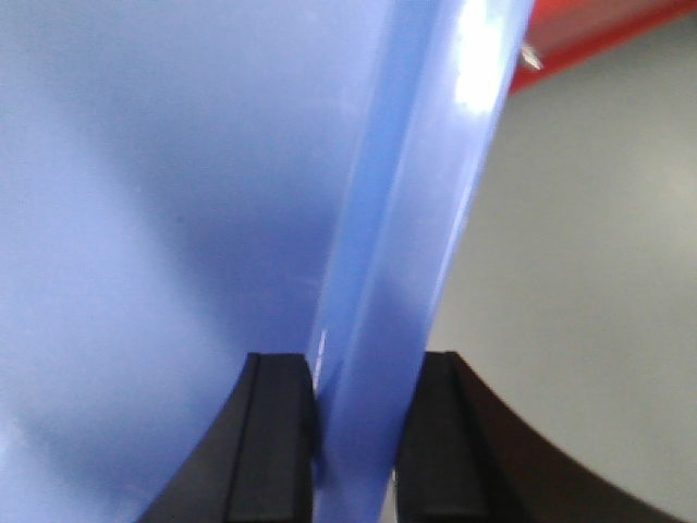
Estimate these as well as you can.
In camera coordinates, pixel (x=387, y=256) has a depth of 10.2 cm.
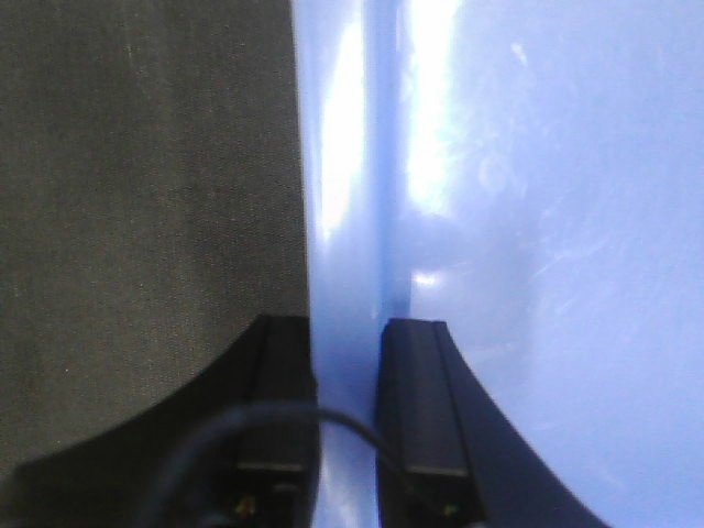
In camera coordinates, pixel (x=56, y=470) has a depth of 6.2 cm.
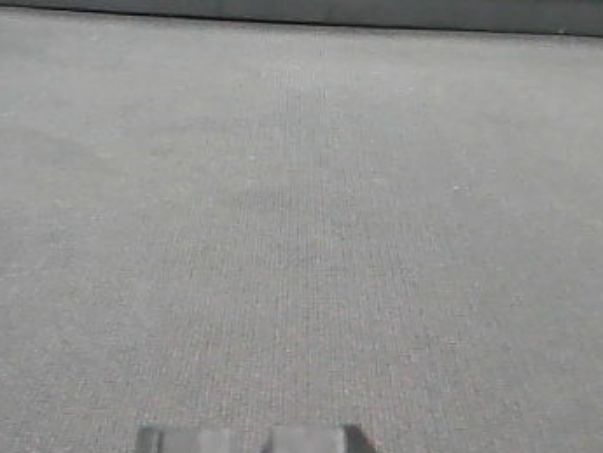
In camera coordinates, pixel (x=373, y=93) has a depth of 73.4 cm.
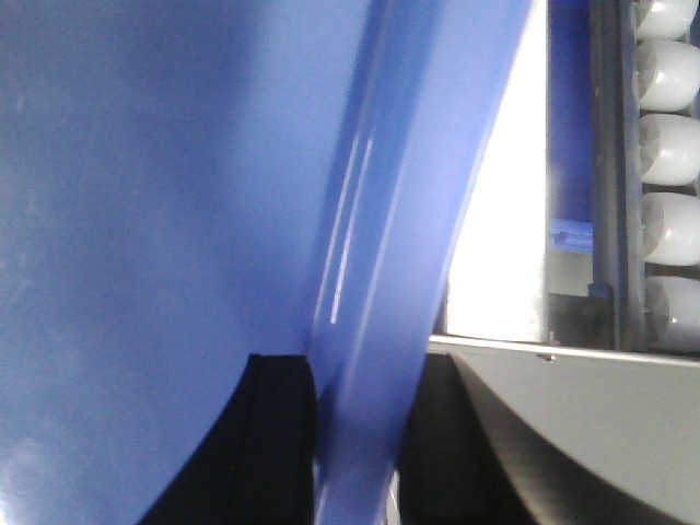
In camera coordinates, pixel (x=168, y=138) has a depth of 15.8 cm.
